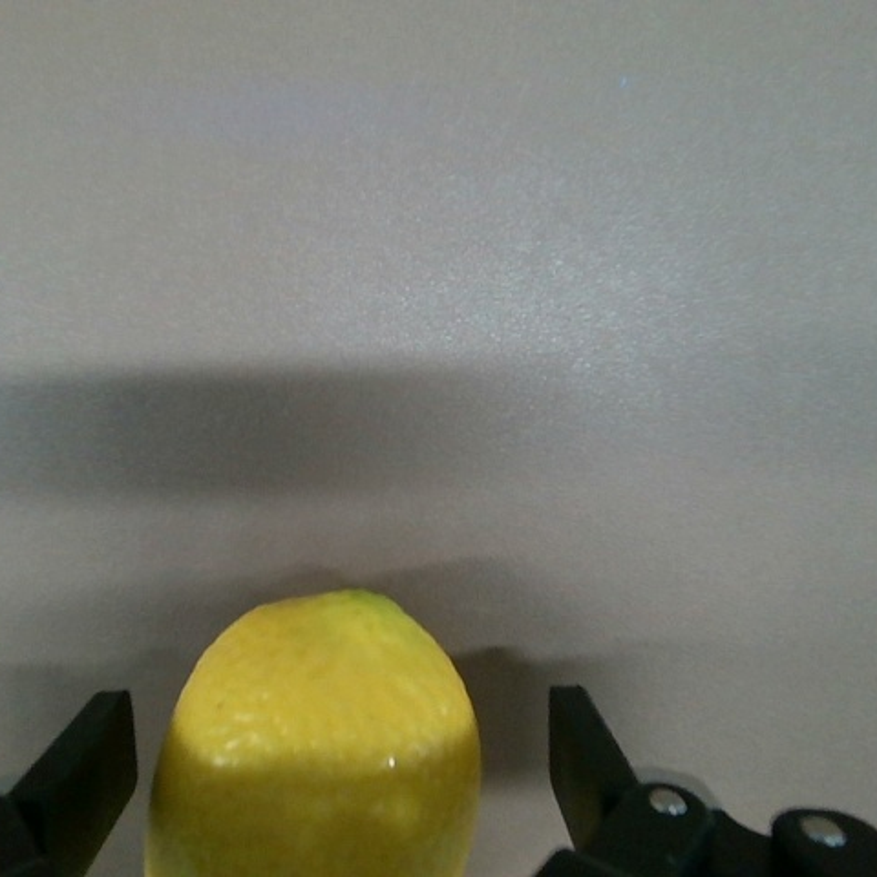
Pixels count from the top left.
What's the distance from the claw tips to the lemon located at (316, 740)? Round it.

around 0.05 metres

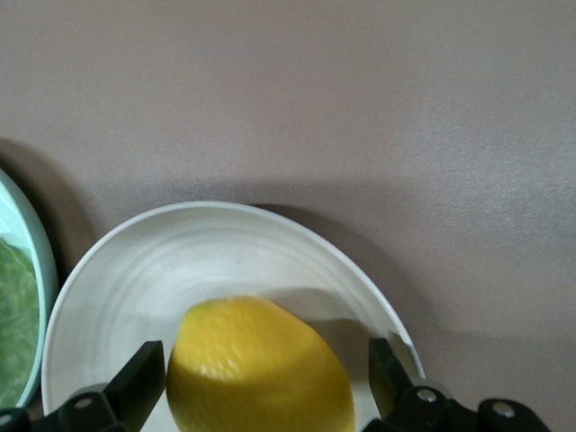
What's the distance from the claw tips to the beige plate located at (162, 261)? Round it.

around 0.07 metres

